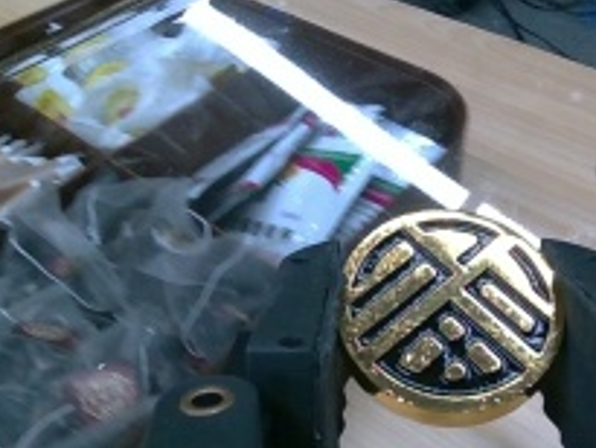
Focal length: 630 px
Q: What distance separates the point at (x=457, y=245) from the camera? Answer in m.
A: about 0.092 metres
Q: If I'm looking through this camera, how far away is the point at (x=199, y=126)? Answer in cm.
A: about 32.8 centimetres
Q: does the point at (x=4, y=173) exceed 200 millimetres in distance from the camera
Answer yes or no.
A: yes
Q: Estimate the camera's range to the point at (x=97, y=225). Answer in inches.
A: about 10.4 inches
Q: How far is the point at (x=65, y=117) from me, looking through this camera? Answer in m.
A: about 0.342 metres
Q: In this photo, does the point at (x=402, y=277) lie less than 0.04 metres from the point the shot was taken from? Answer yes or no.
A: no
